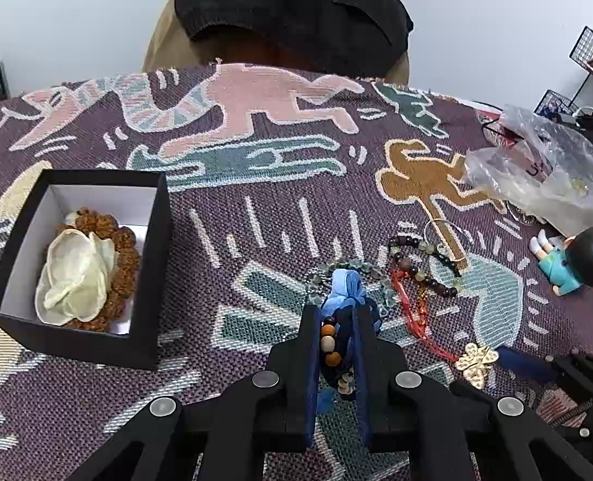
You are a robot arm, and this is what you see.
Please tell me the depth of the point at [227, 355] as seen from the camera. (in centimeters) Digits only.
20.3
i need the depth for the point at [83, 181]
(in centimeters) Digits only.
20.2
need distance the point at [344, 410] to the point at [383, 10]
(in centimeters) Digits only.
65.7
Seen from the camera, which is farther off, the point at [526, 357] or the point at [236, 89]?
point at [236, 89]
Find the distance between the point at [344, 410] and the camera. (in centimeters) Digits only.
19.2
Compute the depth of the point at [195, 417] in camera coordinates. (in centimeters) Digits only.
7.3
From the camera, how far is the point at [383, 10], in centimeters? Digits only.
51.9
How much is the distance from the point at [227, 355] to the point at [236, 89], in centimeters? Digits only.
30.6
